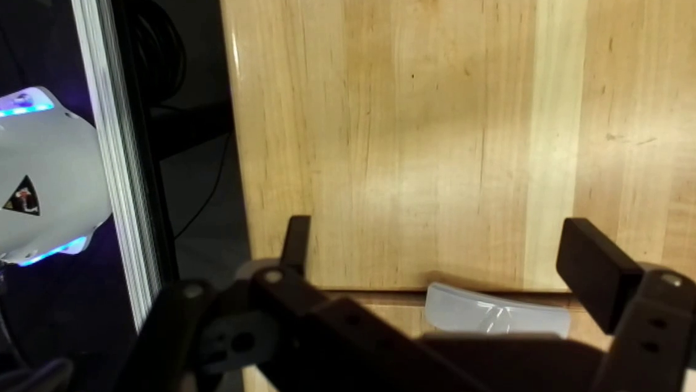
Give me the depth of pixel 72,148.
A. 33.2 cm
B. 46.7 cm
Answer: B
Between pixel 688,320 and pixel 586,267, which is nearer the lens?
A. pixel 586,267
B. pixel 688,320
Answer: B
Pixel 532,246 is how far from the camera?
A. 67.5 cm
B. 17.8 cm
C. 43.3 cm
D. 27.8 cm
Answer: D
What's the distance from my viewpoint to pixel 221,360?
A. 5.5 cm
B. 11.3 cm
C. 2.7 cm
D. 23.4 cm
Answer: B
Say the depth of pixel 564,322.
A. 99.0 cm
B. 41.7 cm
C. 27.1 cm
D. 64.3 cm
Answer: C
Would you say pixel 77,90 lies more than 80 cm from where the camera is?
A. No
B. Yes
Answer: A
